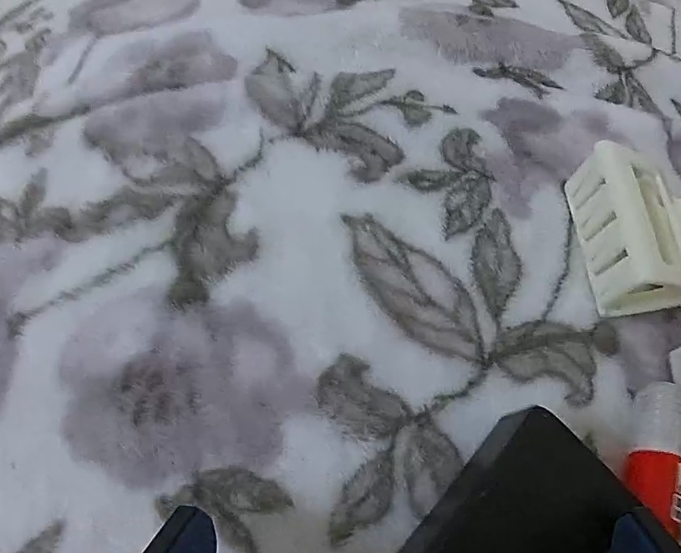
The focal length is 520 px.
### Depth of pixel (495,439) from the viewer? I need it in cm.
11.8 centimeters.

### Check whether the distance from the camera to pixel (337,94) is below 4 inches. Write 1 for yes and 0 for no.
0

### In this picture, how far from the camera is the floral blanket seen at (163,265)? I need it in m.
0.153 meters.

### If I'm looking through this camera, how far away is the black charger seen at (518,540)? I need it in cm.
9.8 centimeters.

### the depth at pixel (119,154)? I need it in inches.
6.7 inches.

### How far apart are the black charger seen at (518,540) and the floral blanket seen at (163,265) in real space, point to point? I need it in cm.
12.5 centimeters.

